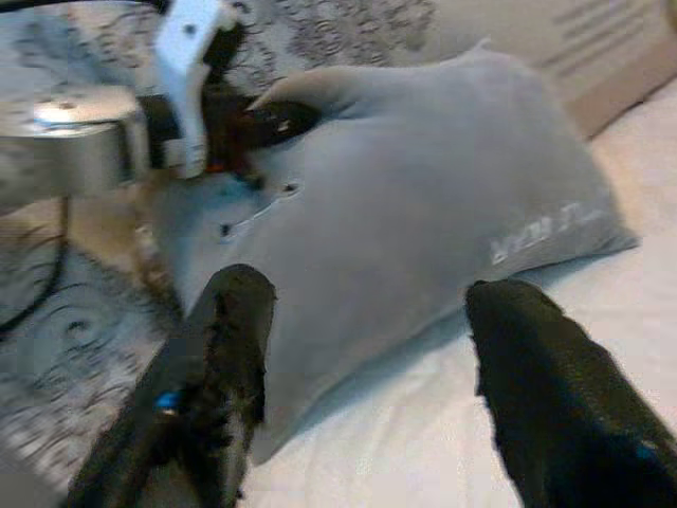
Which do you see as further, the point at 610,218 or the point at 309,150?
the point at 610,218

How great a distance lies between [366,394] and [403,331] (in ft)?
0.189

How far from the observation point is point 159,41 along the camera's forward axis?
0.263 meters

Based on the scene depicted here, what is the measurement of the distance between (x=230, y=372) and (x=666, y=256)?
44.4 cm

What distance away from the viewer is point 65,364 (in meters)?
0.292

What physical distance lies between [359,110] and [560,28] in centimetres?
43.4

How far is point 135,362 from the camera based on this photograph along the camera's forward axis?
300mm

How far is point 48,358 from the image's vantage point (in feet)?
0.953

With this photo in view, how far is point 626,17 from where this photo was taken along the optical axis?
67.8 centimetres

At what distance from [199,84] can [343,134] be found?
104 mm

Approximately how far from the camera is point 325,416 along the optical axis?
1.064 feet

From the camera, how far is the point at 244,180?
29.4cm

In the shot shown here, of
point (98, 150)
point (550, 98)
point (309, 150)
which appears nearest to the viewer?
point (98, 150)

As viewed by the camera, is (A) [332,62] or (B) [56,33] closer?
(B) [56,33]

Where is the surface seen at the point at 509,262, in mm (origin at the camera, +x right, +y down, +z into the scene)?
(137, 10, 340)

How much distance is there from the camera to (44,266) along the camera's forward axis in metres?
0.295

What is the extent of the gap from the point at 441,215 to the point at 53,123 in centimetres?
25.0

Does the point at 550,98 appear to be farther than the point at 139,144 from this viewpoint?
Yes

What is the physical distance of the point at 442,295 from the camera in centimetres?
32.1

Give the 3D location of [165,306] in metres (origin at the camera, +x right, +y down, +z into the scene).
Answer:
(-0.131, 0.043, 0.326)

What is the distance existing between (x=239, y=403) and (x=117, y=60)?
359 millimetres

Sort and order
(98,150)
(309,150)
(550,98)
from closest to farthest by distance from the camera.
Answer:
(98,150)
(309,150)
(550,98)

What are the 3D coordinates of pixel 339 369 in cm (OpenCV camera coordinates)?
(0.1, 8.7, 31.1)
